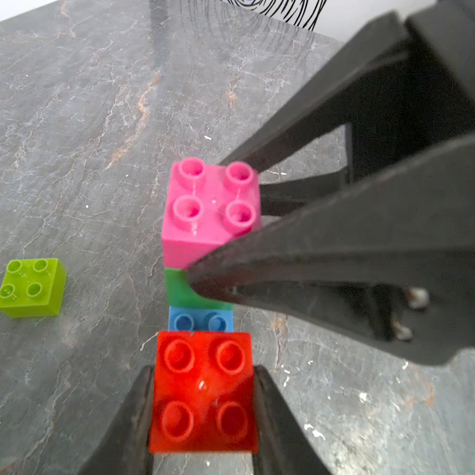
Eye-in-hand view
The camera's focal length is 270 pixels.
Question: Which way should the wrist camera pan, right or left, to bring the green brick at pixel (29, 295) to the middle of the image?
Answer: Left.

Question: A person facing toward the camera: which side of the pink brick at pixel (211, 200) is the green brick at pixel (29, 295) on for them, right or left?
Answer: Right.

